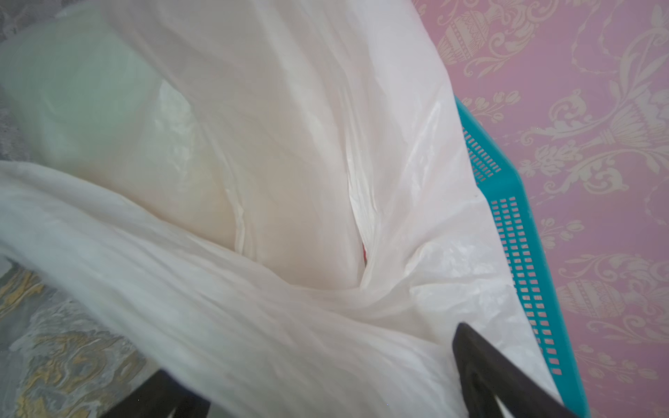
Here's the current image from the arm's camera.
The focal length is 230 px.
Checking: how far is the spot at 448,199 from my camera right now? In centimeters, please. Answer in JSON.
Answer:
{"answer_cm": 14.3}
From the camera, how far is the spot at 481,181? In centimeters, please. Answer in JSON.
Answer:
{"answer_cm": 44.0}
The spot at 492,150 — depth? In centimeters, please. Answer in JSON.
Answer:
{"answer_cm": 39.2}
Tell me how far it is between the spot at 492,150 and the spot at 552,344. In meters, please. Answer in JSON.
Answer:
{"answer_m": 0.273}
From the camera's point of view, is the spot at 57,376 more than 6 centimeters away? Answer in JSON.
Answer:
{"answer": true}
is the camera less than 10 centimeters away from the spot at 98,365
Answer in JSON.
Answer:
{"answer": false}
